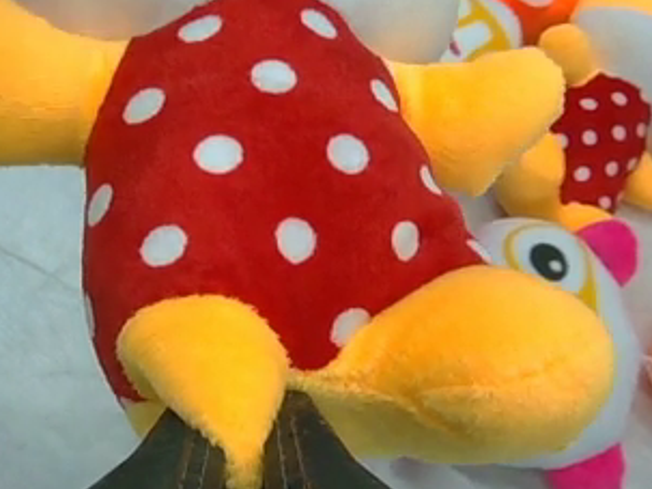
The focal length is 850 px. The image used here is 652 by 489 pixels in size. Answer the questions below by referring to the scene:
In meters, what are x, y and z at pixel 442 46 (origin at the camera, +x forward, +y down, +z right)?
(0.194, -0.044, 0.025)

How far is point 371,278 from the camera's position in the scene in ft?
0.475

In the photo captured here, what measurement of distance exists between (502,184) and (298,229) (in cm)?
34.6

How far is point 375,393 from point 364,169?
3.9 centimetres

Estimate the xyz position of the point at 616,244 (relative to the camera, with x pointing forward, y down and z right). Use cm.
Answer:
(45.2, 0.1, 14.9)

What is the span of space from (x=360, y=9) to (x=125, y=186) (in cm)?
6.2

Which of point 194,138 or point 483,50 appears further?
point 483,50

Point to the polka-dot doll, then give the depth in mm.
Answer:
(257, 184), 141 mm

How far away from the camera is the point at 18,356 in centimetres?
43.9

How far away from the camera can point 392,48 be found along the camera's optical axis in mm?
180

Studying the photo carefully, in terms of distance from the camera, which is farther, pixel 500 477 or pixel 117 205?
pixel 500 477

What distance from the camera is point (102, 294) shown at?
5.52 inches

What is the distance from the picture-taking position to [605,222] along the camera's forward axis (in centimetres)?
46.1

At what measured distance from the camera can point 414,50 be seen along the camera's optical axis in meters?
0.184

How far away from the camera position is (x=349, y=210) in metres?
0.145

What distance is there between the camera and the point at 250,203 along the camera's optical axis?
14.0cm

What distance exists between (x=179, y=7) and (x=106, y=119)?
0.086ft
